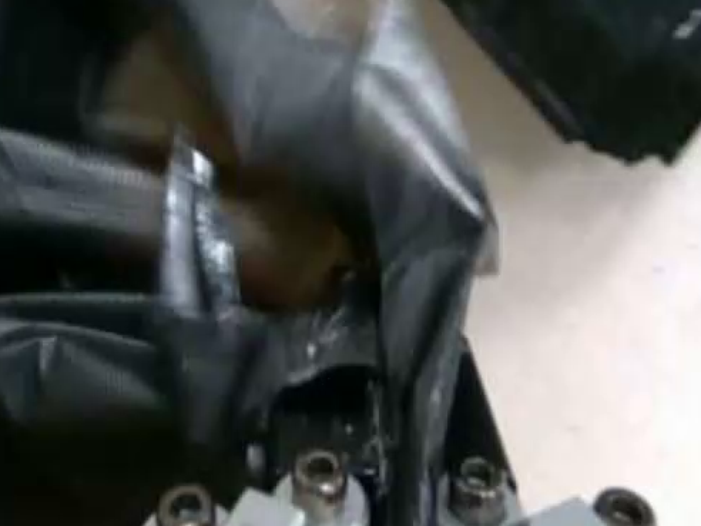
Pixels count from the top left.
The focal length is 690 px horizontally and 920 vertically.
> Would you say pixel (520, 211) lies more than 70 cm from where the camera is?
No
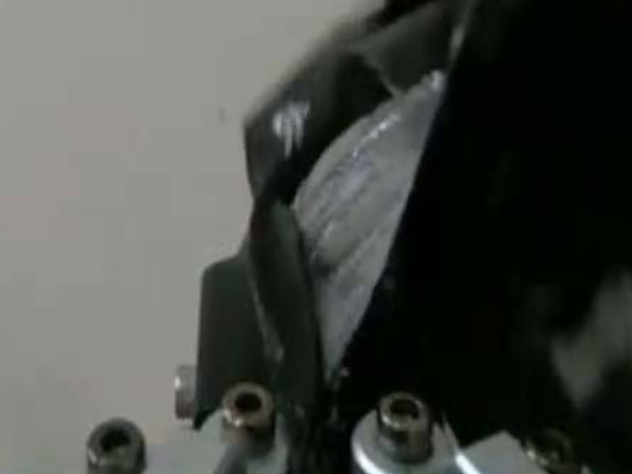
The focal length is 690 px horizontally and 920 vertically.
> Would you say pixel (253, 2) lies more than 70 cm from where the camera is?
No
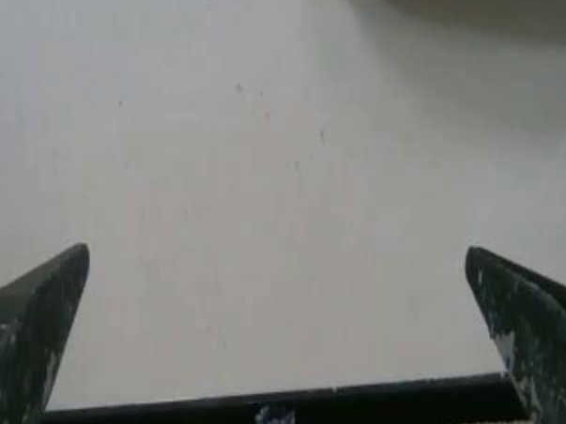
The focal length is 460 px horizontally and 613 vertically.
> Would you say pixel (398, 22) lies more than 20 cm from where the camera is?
Yes
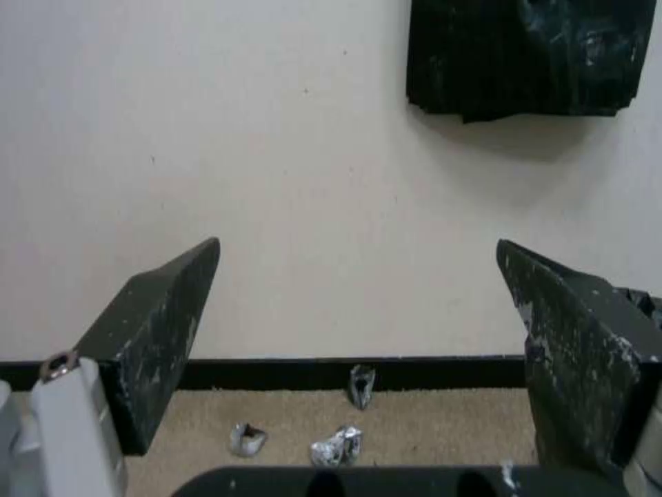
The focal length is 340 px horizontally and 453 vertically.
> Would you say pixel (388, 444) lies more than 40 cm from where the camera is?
Yes
